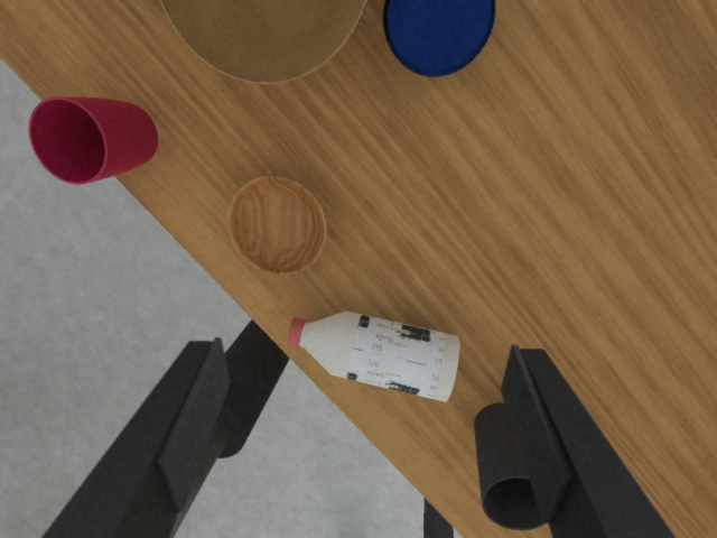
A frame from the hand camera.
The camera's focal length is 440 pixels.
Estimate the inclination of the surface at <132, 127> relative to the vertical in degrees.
3°
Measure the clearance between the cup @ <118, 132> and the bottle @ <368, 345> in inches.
8.2 inches
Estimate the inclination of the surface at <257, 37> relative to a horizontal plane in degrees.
52°
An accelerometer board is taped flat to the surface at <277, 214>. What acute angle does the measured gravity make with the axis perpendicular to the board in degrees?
0°
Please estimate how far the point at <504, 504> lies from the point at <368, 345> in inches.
8.3 inches
